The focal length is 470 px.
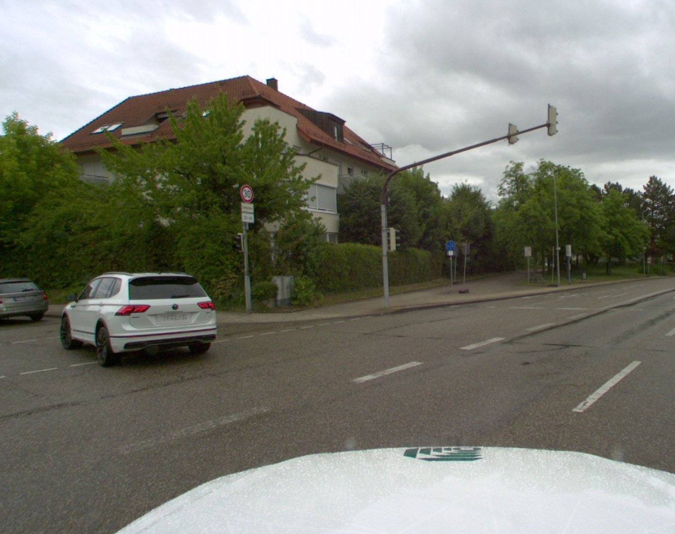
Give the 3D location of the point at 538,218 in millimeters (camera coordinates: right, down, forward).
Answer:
(14707, -3477, 32267)

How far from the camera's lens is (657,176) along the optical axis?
2532 inches

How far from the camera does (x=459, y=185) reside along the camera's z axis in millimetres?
48958

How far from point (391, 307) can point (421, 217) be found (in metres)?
18.8

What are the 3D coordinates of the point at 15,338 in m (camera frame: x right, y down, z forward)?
(-7.74, 1.75, 13.75)

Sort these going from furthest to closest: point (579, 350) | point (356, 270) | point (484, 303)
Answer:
point (356, 270) → point (484, 303) → point (579, 350)

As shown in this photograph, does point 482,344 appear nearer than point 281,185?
Yes

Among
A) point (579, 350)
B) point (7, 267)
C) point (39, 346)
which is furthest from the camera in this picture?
point (7, 267)

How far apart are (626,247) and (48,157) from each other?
50775mm

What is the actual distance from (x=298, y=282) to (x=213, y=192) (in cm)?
468

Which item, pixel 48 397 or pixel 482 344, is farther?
pixel 482 344

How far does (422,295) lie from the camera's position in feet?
79.1

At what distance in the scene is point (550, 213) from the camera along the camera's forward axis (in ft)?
124

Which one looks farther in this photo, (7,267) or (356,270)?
(7,267)

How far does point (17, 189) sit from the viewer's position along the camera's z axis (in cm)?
2690

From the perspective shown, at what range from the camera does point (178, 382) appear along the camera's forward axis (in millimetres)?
7806

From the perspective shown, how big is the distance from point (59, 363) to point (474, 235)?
37.9 metres

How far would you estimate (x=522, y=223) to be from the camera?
3513 cm

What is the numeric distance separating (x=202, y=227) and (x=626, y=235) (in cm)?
4850

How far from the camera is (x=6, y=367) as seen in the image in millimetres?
9556

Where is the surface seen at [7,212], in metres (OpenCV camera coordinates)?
(-15.34, -2.59, 26.65)

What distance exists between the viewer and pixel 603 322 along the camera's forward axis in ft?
37.2

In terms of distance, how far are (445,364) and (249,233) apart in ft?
35.8
